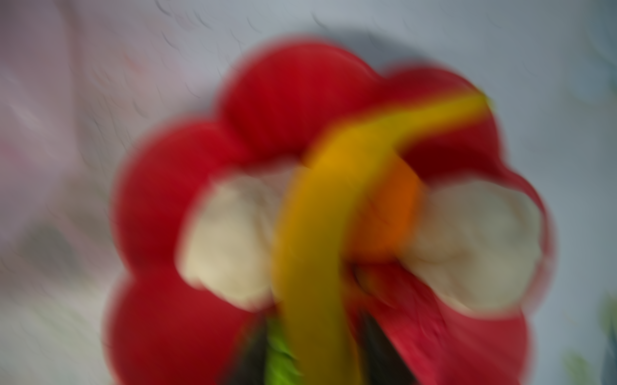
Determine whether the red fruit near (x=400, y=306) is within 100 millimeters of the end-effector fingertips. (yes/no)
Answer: yes
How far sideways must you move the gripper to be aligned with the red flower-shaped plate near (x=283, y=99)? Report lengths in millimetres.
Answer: 15 millimeters to the left
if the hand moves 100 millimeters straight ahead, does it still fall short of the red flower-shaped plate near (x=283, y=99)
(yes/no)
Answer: no
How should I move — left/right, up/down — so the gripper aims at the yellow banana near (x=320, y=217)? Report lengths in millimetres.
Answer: 4 millimeters to the right, 47 millimeters up
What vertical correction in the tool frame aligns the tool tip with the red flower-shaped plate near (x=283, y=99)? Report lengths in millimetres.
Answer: 80 millimeters up
